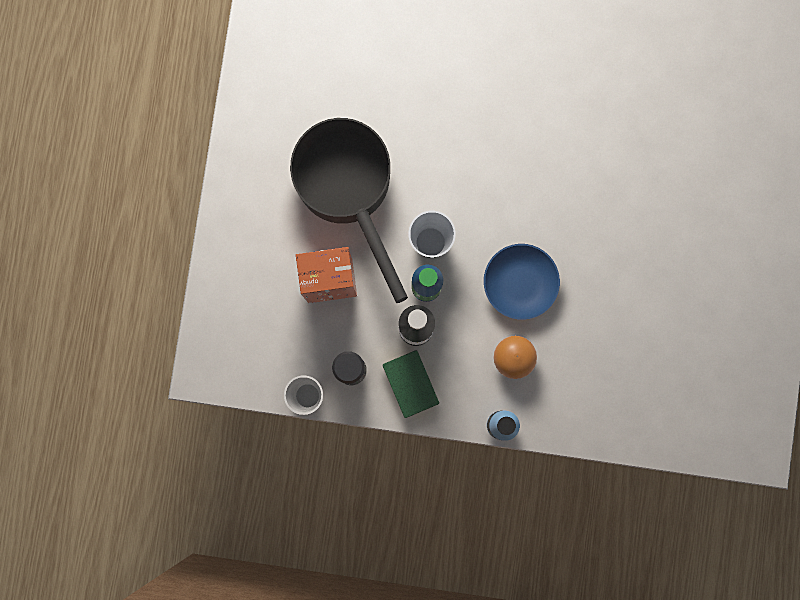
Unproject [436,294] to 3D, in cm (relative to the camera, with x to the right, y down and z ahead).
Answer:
(6.1, -0.9, 215.2)

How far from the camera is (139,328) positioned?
288.3 centimetres

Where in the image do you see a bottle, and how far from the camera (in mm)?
(503, 425), 2089 mm

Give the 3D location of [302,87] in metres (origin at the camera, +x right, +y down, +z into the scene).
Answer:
(-0.173, -0.377, 2.269)

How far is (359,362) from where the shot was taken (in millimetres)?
2092

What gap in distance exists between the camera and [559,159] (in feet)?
7.405

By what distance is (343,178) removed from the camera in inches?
88.61

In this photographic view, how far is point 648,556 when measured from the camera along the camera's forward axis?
283.5cm

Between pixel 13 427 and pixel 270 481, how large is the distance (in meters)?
0.589

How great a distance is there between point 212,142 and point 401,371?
52.6cm

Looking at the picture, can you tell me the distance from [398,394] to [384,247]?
25.6 centimetres

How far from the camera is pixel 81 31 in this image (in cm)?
294.4

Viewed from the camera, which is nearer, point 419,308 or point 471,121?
point 419,308

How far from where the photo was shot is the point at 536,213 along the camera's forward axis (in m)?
2.248

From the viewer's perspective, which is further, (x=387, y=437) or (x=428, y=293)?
(x=387, y=437)

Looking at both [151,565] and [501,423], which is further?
[151,565]

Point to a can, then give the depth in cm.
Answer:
(349, 368), 209.1 cm

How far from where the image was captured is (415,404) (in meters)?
2.192

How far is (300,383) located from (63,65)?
46.36 inches
